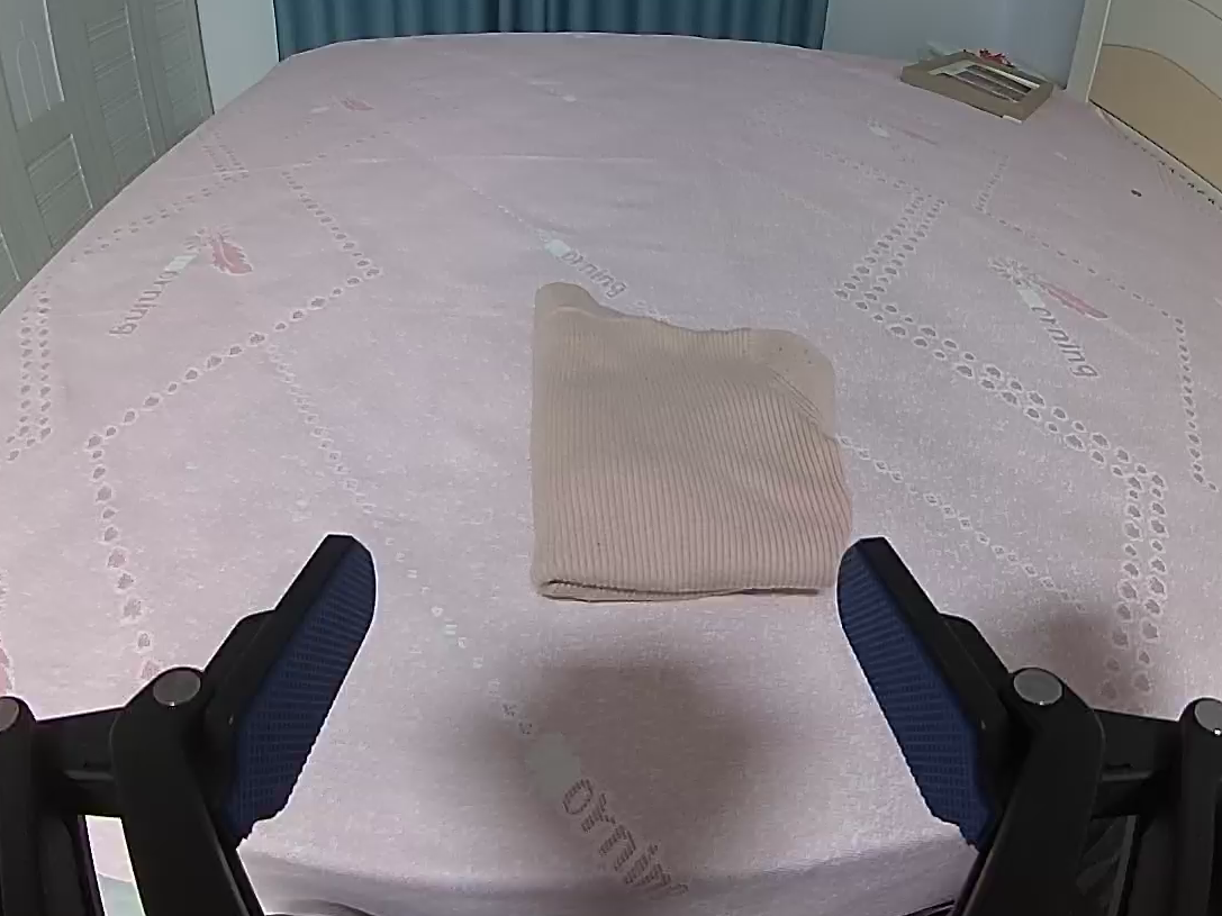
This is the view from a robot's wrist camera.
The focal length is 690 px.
1. Does the folded beige garment measure wider than 20 inches across? True or false?
false
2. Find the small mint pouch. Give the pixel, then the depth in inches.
no small mint pouch in view
3. Please tell me the depth of the pink bed at pixel [281, 279] as seen from the camera. In inches, please. Just the number.
26.7
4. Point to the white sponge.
can't see any white sponge
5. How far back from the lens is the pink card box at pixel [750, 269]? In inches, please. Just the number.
not in the image
6. At which pixel can you see the big bed, and how far away, in inches?
[416, 279], 26.9 inches
